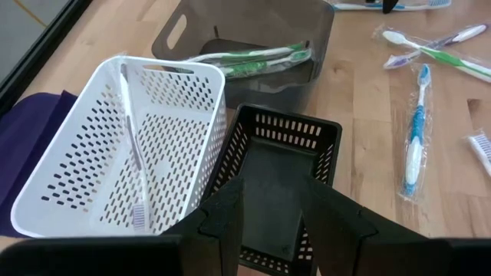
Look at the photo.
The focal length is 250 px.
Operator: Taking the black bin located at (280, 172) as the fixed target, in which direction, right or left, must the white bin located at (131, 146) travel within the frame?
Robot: Right.
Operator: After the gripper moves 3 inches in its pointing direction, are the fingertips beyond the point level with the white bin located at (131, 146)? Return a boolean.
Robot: False
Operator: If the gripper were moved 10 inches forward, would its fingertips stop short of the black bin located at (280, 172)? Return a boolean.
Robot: False
